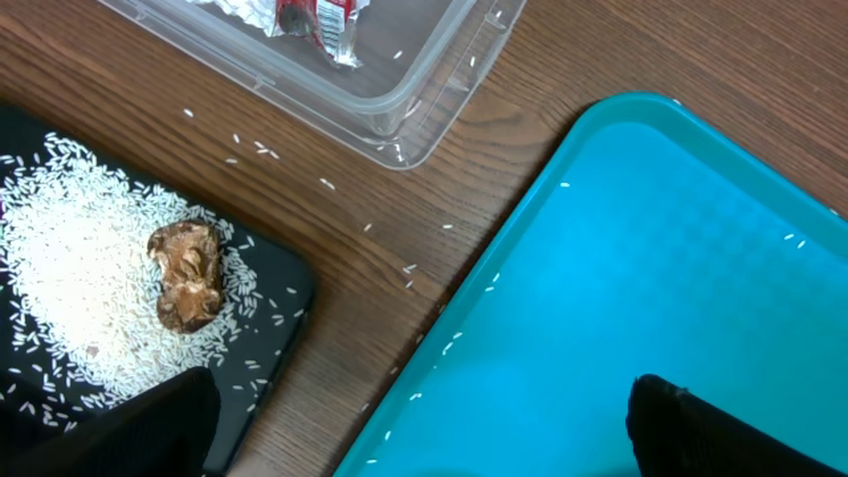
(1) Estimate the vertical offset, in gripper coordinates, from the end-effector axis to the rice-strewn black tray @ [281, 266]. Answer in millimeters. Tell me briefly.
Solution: Shift 63 millimetres down.
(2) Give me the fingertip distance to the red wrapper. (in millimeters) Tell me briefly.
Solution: 209 millimetres.
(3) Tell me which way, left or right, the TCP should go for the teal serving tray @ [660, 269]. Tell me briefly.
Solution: Going by the photo, right.
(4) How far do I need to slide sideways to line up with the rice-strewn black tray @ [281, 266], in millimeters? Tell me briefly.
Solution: 90 millimetres to the left.
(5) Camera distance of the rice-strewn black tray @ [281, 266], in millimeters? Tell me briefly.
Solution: Estimated at 271 millimetres.
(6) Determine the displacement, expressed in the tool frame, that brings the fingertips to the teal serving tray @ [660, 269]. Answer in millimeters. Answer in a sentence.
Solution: It's 154 millimetres to the right, 69 millimetres down and 173 millimetres forward.
